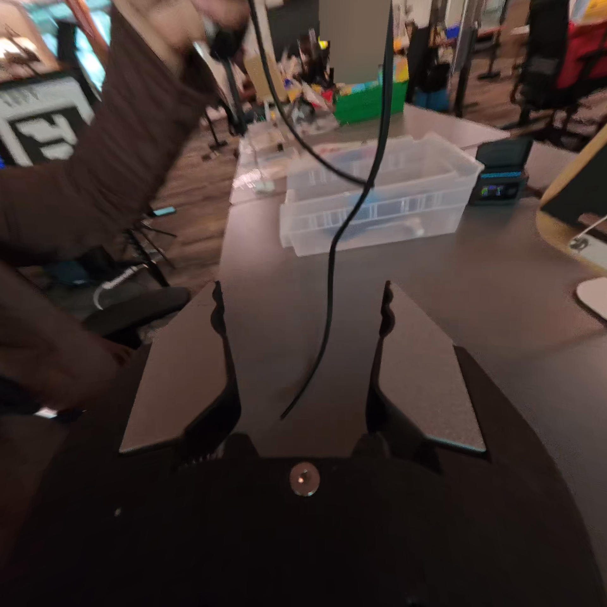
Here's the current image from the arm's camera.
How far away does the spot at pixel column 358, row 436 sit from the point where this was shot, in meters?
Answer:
0.232m
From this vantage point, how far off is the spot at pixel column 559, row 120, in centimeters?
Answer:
242.2cm
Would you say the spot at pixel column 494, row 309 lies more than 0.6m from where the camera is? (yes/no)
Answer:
No
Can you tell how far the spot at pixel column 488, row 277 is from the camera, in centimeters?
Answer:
33.7cm
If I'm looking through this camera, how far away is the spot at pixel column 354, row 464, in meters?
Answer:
0.052m
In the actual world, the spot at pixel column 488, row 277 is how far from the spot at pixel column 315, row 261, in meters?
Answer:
0.248m
